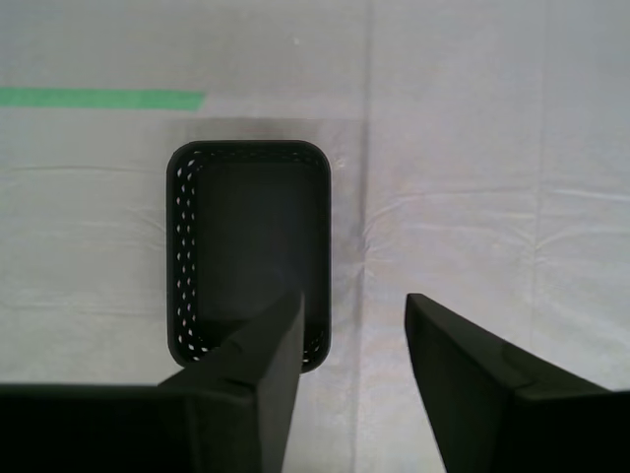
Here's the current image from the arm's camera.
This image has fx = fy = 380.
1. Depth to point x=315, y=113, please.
Roughly 36.8 centimeters.
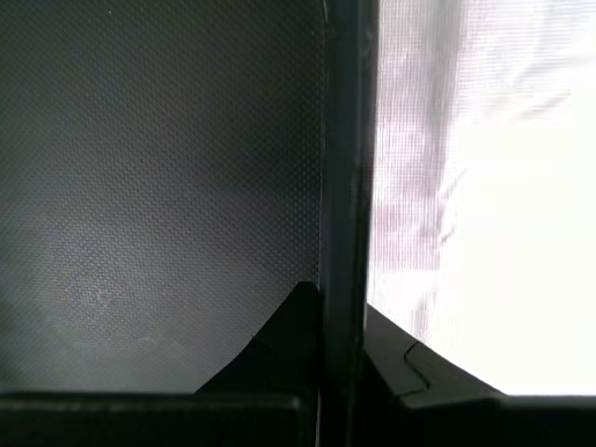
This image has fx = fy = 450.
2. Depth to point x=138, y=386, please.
Roughly 16.2 centimeters.
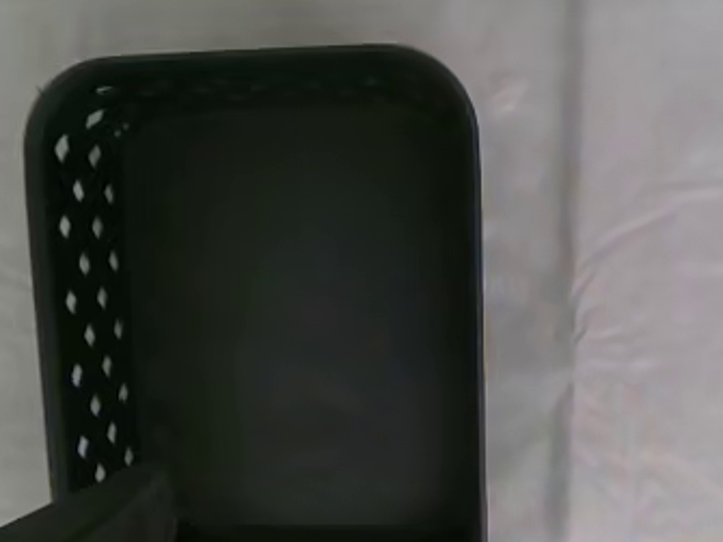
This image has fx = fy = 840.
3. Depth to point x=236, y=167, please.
Roughly 31.0 centimeters.
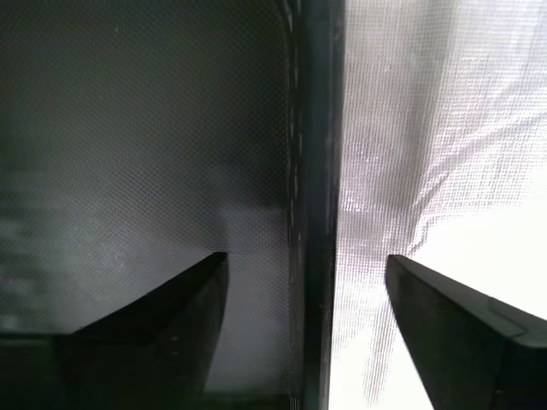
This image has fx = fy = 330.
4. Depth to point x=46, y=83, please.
Roughly 10.0 centimeters.
